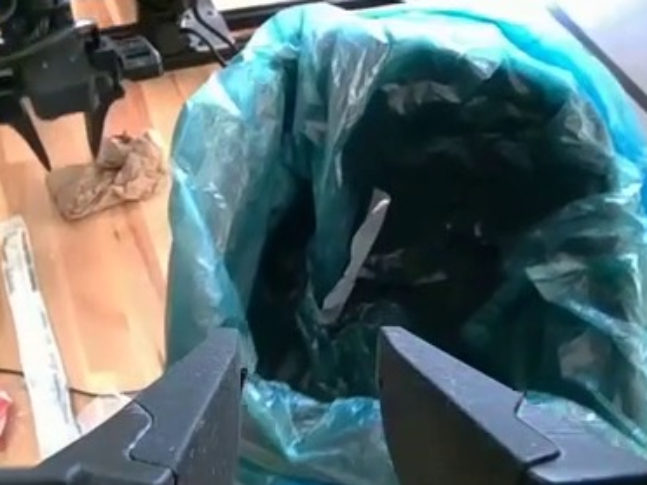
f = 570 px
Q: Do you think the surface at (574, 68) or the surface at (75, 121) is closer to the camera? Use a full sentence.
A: Of the surface at (574, 68) and the surface at (75, 121), the camera is closer to the surface at (574, 68).
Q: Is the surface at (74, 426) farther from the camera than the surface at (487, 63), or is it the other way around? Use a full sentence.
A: Of the surface at (74, 426) and the surface at (487, 63), the more distant from the viewpoint is the surface at (74, 426).
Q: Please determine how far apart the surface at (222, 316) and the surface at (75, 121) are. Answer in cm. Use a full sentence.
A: The estimated distance from the surface at (75, 121) to the surface at (222, 316) is 51.7 centimeters.
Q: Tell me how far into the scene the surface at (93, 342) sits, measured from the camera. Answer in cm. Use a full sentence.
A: Measured from the camera, the surface at (93, 342) is 48.4 centimeters away.
